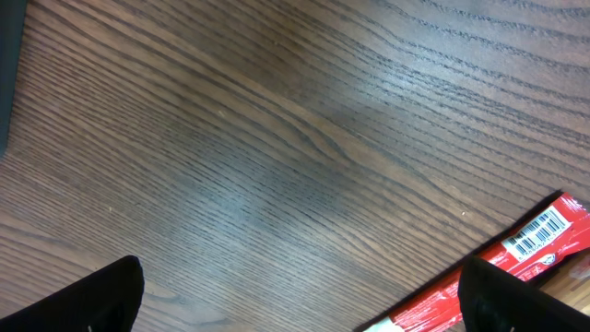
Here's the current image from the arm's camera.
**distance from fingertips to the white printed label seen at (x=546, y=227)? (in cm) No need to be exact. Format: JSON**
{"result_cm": 16}

